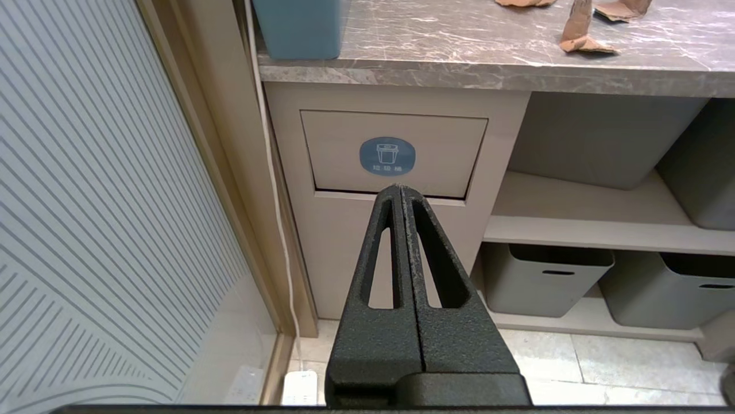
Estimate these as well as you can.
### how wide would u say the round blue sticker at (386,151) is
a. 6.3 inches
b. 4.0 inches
b. 4.0 inches

